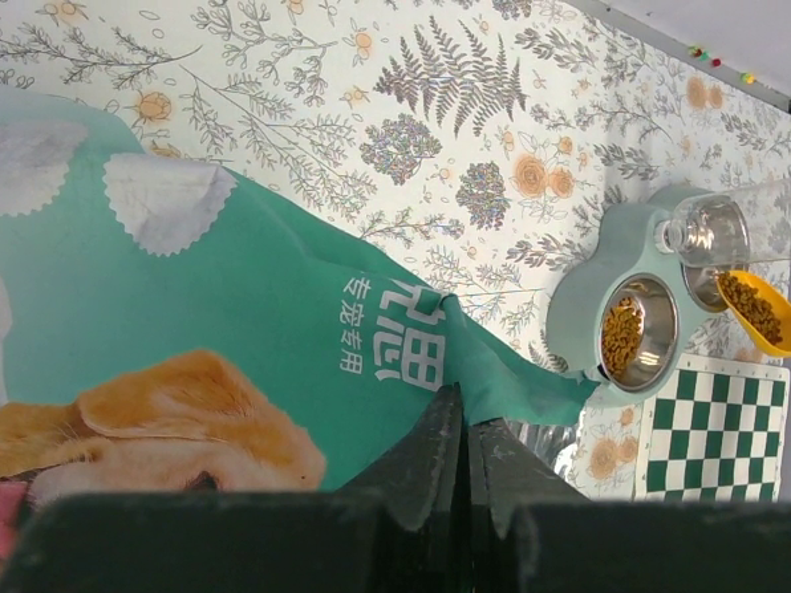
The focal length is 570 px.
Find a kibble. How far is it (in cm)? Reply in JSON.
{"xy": [751, 308], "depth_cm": 64.4}
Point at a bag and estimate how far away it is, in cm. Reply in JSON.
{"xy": [239, 305], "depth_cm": 16.0}
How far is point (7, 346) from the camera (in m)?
0.158
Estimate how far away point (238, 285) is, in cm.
16.1
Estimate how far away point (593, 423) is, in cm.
61.9
